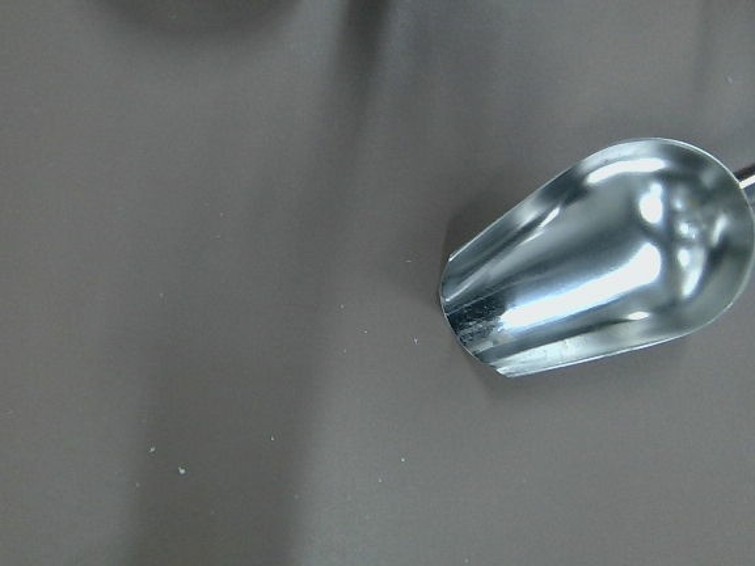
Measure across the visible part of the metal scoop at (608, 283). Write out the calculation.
Actual size ~ 9.4 cm
Opposite edges: (580, 161), (624, 351)
Size in the image = sqrt((624 - 580)**2 + (351 - 161)**2) = 195 px
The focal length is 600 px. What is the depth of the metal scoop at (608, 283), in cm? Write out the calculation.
Distance from the camera = focal length * actual size / size in the image = 600 * 9.4 / 195 = 28.9 cm
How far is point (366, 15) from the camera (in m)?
0.338
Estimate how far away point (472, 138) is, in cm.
33.3
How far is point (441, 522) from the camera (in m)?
0.320
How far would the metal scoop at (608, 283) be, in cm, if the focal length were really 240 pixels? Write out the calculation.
Distance from the camera = focal length * actual size / size in the image = 240 * 9.4 / 195 = 11.6 cm
